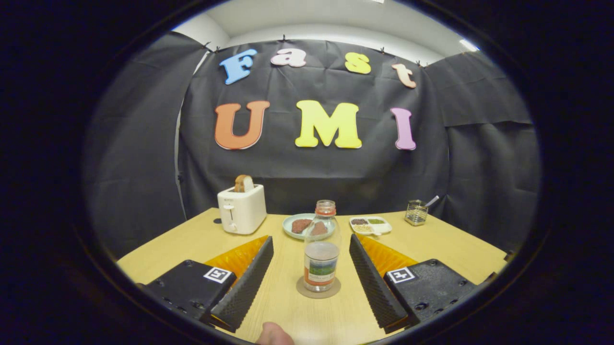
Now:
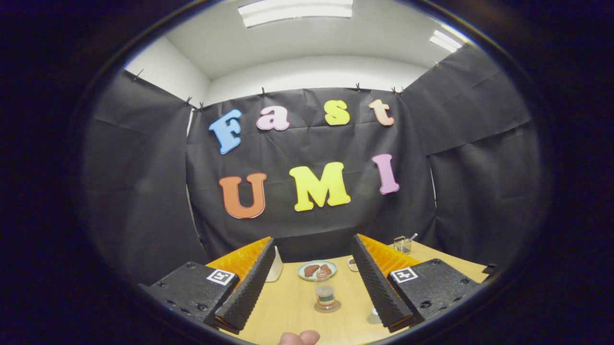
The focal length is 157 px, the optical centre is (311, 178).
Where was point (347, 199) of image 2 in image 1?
[358, 144]
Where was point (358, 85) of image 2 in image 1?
[382, 49]
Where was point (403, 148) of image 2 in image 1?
[422, 112]
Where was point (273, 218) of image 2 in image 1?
[267, 152]
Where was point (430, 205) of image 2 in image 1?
[443, 179]
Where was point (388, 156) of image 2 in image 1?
[408, 112]
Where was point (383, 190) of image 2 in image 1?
[398, 145]
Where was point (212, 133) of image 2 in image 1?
[222, 67]
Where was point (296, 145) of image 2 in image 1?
[309, 80]
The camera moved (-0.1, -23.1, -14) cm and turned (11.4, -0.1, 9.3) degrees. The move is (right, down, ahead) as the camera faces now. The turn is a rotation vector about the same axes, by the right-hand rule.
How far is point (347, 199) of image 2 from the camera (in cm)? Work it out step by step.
Match in image 1: (358, 144)
Lens distortion: too large to triangulate
Depth by eye: about 93.2 cm
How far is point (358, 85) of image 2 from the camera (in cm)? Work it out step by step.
Match in image 1: (382, 49)
Lens distortion: too large to triangulate
Depth by eye: about 117.5 cm
